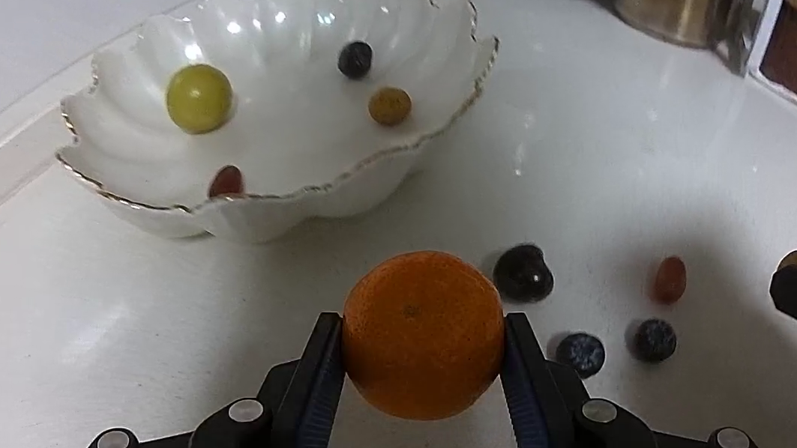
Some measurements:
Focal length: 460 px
To crop the green grape located at column 199, row 98 out of the photo while keeping the reddish cherry tomato located at column 669, row 279, which edge should you trim from: top or bottom? Answer: top
If the blueberry located at column 356, row 58 were shoved straight toward the green grape located at column 199, row 98, which way would it slide in the camera's view, left or right? Answer: left
To slide the round orange mandarin located at column 423, row 333 toward the green grape located at column 199, row 98, which way should I push it, left or right, from the camera's view? Answer: left
In a nearest-first ordering of the blueberry located at column 356, row 58 and the round orange mandarin located at column 423, row 333 by distance from the camera, would placing the round orange mandarin located at column 423, row 333 first be correct or wrong? Answer: correct
